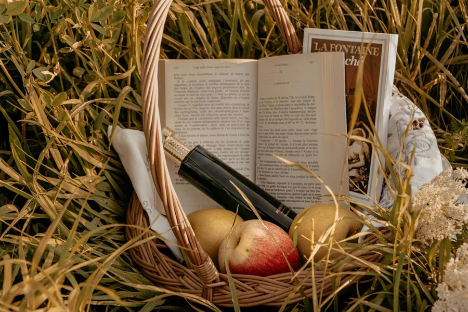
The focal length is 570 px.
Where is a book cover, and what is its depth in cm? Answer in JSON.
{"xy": [374, 97], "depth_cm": 62.5}
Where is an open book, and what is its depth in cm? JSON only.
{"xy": [261, 120], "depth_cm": 65.8}
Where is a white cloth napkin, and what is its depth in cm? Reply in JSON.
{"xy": [410, 142], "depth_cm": 59.3}
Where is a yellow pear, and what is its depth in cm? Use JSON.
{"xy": [321, 226], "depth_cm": 55.0}
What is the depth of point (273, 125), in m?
0.647
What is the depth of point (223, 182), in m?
0.607
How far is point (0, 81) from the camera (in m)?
0.602
